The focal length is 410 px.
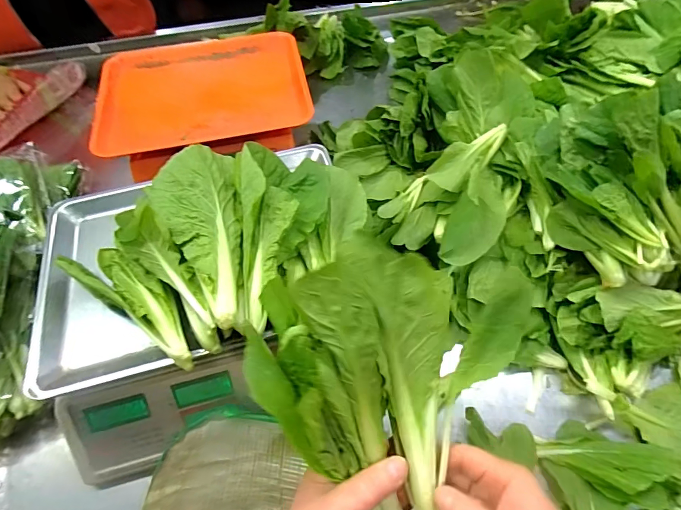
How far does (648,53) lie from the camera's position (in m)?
0.54

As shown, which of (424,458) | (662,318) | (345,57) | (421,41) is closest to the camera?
(424,458)

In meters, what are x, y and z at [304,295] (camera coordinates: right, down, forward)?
(-0.024, 0.026, 0.267)

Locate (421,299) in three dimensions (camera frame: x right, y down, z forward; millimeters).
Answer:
(60, 33, 301)

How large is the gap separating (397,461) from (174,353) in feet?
0.65

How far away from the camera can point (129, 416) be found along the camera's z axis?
418 mm

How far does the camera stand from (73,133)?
74.4cm

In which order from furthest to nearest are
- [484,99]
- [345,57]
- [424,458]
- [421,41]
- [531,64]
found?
1. [345,57]
2. [421,41]
3. [531,64]
4. [484,99]
5. [424,458]

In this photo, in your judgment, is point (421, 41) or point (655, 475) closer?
point (655, 475)

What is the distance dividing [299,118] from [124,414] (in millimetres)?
408

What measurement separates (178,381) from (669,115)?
566 mm

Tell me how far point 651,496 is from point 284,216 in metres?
0.45

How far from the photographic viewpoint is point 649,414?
0.44 m

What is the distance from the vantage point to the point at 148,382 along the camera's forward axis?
1.338 feet

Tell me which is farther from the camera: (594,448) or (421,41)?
(421,41)

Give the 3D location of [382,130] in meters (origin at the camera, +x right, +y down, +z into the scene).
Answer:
(0.061, -0.180, 0.588)

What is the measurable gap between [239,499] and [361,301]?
0.932ft

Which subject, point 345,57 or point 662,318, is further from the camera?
point 345,57

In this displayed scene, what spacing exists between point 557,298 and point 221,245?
37.5 centimetres

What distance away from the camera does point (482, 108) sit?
555 mm

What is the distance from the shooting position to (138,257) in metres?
0.40

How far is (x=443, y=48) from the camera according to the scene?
68.5 centimetres

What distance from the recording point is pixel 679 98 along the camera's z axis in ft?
1.35
